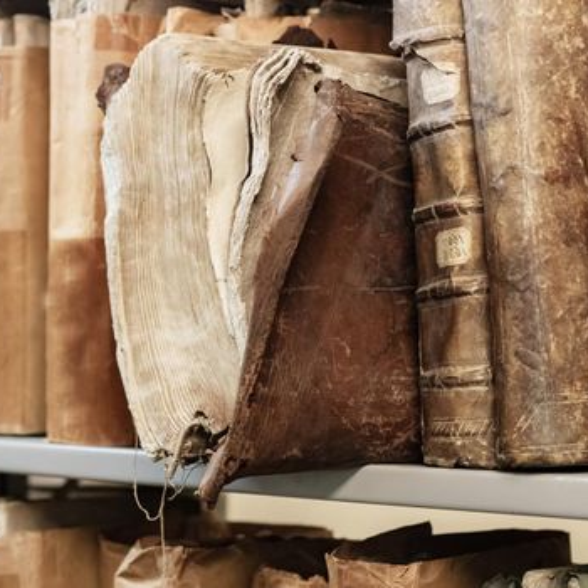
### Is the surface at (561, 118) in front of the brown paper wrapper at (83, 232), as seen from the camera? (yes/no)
yes

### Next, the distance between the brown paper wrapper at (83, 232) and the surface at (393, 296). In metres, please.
0.32 metres

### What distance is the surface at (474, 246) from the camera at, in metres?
1.57 metres

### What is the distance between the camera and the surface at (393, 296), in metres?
1.65 metres

